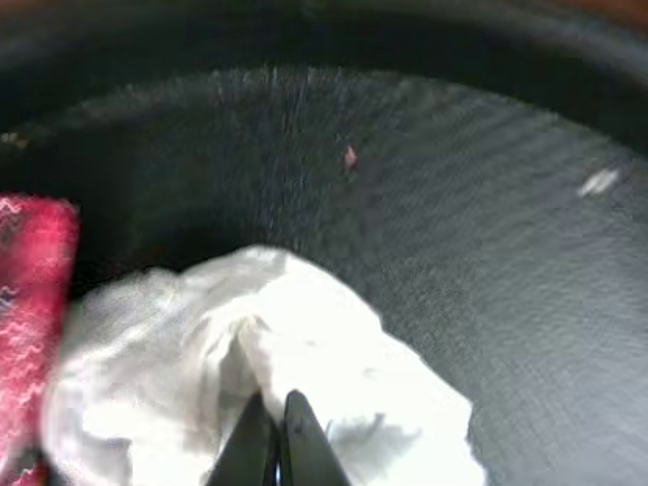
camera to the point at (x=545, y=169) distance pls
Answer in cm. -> 12.5 cm
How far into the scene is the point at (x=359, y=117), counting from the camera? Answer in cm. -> 11.9 cm
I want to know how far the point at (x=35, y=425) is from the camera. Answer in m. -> 0.097 m
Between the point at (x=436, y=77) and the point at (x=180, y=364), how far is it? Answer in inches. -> 3.4 in
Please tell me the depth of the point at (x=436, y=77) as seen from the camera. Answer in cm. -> 11.9 cm
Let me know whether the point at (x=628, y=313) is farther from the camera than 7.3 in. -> No
